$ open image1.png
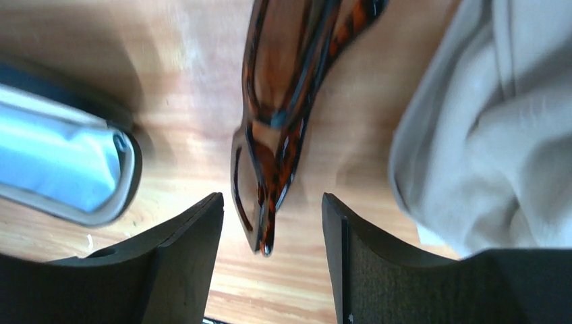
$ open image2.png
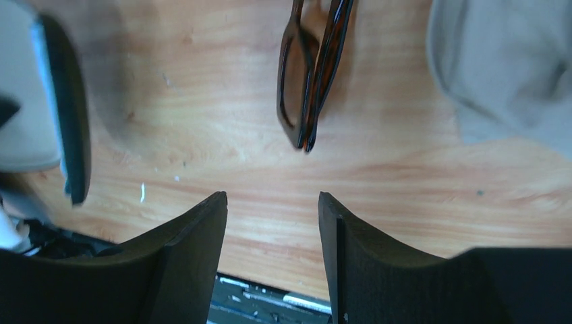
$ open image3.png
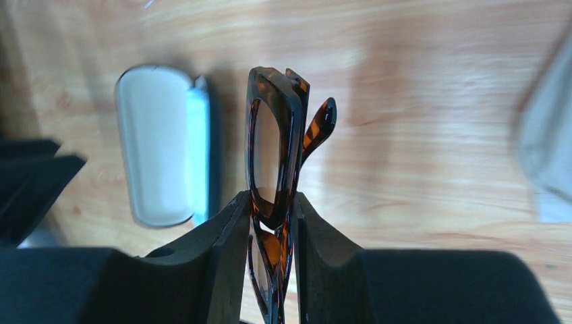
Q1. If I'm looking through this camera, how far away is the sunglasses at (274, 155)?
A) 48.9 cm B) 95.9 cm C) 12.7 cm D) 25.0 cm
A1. C)

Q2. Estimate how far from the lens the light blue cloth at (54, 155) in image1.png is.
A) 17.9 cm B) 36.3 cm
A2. A)

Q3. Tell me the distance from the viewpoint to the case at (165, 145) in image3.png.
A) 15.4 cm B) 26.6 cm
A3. B)

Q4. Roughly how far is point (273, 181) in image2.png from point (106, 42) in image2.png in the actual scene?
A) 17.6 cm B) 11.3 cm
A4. A)

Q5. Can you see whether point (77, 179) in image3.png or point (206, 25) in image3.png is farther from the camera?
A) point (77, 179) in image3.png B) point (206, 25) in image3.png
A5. A)

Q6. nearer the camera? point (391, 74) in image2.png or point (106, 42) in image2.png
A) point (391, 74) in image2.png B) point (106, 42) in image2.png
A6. A)

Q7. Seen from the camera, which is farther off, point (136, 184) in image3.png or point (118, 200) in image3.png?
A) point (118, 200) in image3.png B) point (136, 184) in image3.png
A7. A)

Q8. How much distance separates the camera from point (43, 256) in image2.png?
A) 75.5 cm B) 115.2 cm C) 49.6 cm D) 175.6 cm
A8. C)

